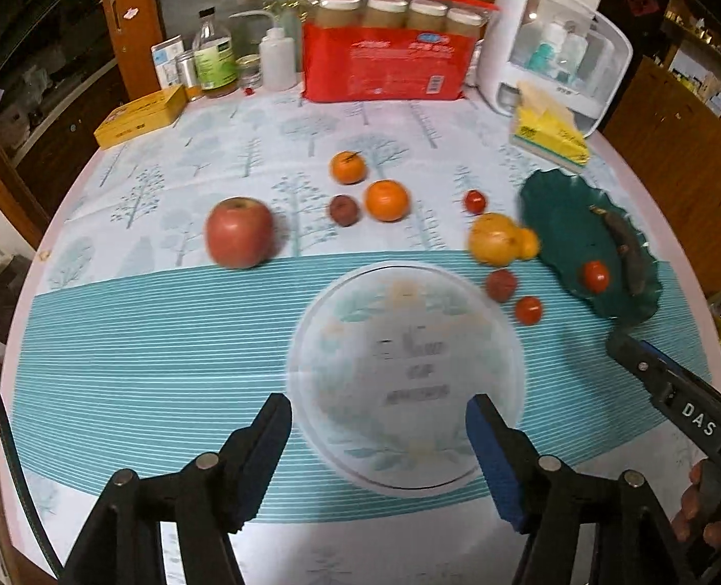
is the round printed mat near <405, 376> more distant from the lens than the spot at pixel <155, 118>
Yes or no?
No
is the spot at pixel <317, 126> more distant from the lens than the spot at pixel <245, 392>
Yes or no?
Yes
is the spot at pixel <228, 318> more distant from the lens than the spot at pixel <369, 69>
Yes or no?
No
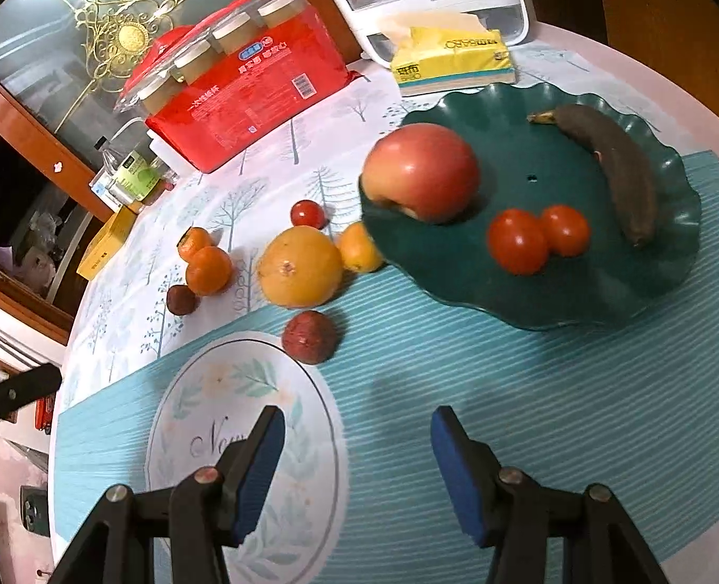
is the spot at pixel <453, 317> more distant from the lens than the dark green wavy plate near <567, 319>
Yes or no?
Yes
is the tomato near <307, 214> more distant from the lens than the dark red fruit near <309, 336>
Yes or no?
Yes
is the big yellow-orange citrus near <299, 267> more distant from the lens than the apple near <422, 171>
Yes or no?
Yes
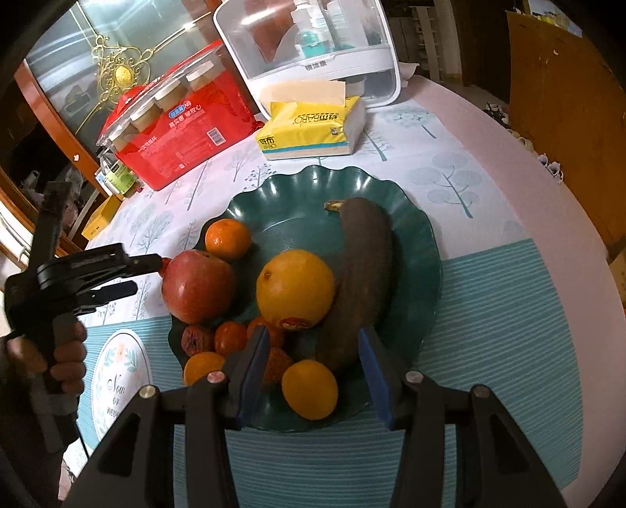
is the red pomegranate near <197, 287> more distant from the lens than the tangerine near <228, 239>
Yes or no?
No
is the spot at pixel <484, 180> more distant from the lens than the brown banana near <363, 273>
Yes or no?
Yes
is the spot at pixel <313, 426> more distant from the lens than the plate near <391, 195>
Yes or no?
No
